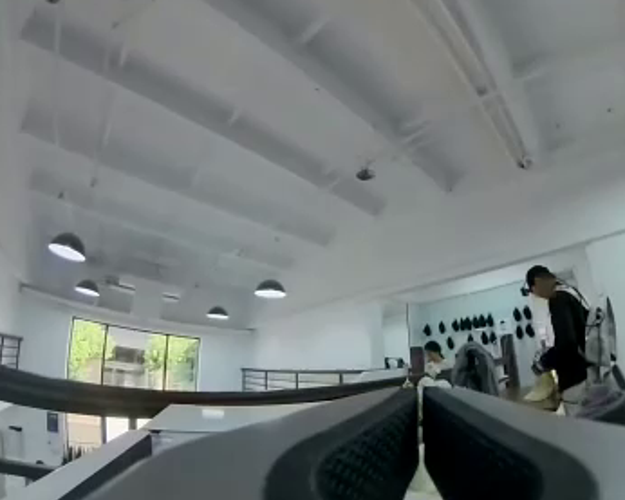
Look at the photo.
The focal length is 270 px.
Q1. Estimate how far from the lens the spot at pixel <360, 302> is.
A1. Close to 469.0 centimetres.

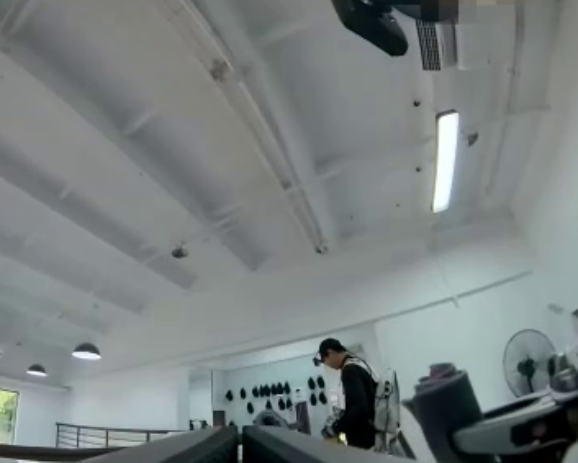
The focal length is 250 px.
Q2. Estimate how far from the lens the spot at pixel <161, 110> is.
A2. Close to 214.3 centimetres.

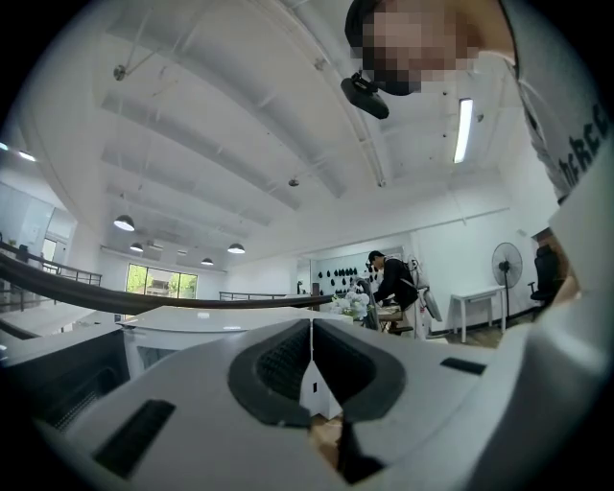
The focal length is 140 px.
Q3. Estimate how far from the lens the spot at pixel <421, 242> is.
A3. Close to 253.8 centimetres.

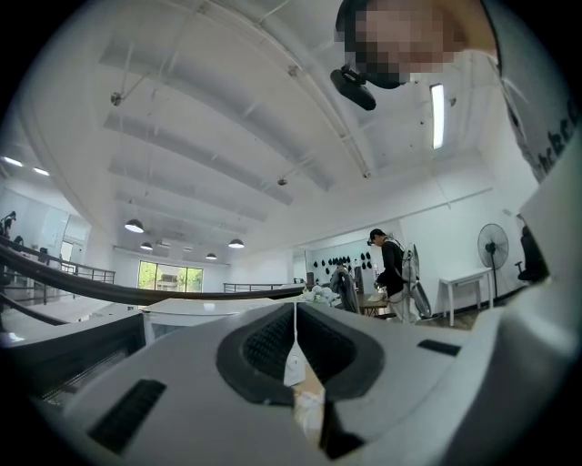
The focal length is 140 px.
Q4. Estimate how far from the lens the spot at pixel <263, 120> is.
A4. Close to 198.7 centimetres.

